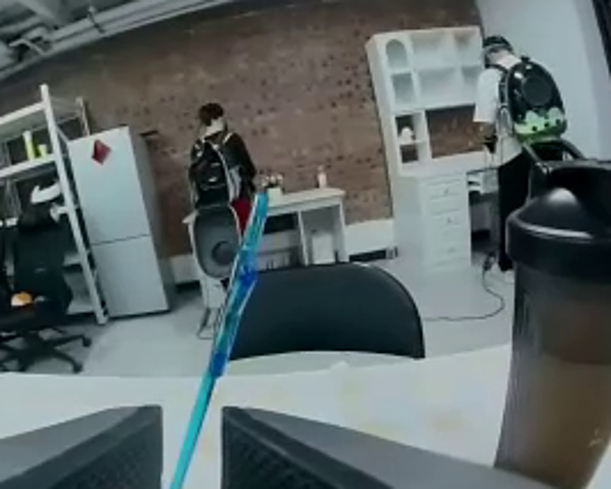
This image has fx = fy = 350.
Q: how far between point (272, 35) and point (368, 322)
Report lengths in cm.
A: about 287.8 centimetres
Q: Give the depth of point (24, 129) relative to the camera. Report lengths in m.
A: about 2.358 metres
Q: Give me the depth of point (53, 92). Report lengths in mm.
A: about 2540 millimetres
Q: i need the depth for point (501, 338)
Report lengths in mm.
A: about 1828 millimetres
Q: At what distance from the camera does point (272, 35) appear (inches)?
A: about 110.3 inches
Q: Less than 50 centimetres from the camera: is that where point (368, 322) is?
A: no
